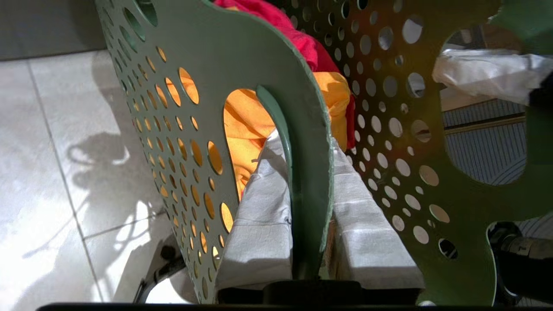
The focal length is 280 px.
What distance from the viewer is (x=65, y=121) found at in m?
0.590

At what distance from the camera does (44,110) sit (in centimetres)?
57.2

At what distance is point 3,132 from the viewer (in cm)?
55.4

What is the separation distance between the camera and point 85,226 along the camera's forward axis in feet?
1.899

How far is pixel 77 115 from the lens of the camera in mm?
603

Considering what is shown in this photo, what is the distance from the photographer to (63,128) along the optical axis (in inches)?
23.18

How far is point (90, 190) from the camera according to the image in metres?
0.600

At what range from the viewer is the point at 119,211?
0.598 m

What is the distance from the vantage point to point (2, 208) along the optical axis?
52.0 cm
